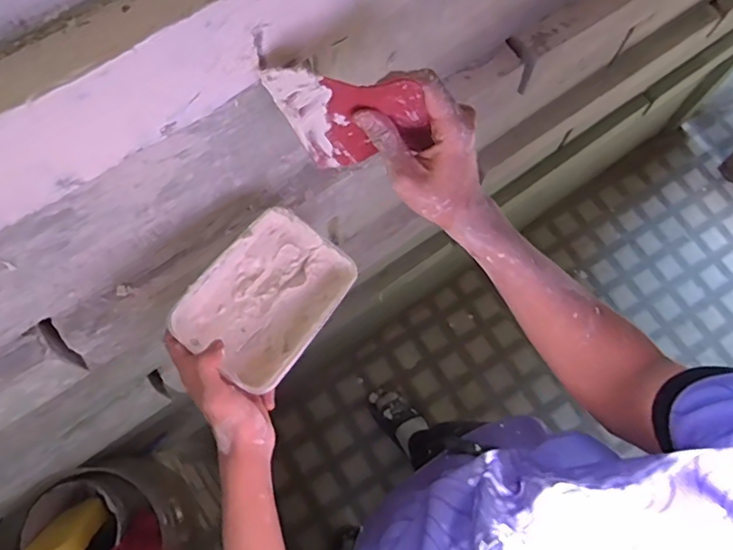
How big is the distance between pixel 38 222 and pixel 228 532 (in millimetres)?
290

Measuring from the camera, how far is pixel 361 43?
19.08 inches

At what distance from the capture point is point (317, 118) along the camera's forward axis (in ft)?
1.316

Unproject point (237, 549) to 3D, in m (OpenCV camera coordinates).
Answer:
(-0.104, 0.222, 0.434)

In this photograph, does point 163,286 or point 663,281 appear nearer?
point 163,286

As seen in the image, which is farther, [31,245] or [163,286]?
[163,286]

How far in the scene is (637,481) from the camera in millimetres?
369

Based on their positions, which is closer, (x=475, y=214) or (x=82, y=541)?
(x=475, y=214)

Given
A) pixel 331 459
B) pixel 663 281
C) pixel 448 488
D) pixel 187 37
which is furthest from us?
pixel 663 281

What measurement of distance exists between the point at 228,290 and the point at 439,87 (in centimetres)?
28.7

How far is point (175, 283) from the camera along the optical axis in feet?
1.864

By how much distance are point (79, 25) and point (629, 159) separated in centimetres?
188.8

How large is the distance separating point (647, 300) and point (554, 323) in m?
1.396

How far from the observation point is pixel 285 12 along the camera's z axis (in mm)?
342

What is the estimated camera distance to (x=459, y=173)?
398 millimetres

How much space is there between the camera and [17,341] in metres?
0.527

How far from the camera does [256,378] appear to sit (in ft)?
1.646

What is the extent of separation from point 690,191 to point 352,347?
124.4 centimetres

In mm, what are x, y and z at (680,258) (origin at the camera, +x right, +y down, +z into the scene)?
(1002, -53, 1719)

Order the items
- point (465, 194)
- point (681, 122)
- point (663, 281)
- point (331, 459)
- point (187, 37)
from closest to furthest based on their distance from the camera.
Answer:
point (187, 37) < point (465, 194) < point (331, 459) < point (663, 281) < point (681, 122)

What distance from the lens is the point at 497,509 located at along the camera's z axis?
0.454m

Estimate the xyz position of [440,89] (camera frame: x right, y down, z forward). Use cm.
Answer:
(4.9, -12.4, 35.9)

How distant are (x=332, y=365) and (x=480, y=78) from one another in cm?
108.4
